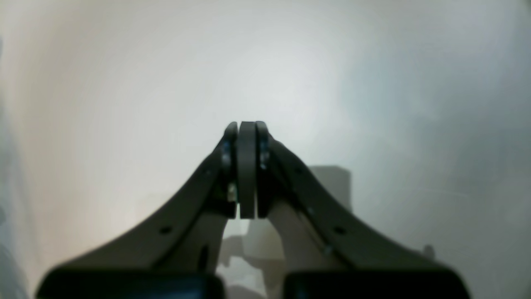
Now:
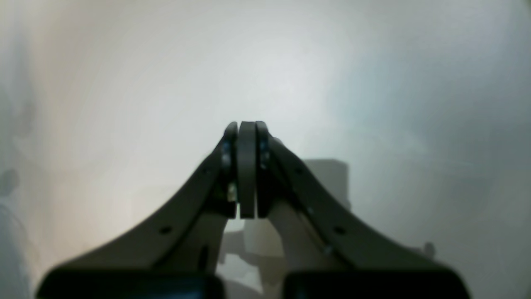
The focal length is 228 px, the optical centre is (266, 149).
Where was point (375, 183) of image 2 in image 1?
[377, 189]
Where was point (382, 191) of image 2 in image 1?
[383, 197]
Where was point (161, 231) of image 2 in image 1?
on the gripper
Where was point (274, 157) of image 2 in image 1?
on the gripper
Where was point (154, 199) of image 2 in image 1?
hidden
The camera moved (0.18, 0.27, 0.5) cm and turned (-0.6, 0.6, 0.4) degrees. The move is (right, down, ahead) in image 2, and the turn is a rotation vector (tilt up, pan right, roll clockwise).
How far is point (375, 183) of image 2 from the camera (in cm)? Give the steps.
In image 1: (377, 189)
Lens distortion: small
Without the rotation = (377, 189) rotated by (0.6, -0.6, -0.4) degrees = (374, 186)
Disparity in y = 186 - 183 = 3 px, too small to triangulate
Depth ~ 15.0 cm
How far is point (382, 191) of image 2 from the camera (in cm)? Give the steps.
In image 1: (383, 197)
Lens distortion: small
Without the rotation = (383, 197) rotated by (0.6, -0.6, -0.4) degrees = (380, 193)
Disparity in x = 380 - 382 = -2 px, too small to triangulate
Depth ~ 15.0 cm
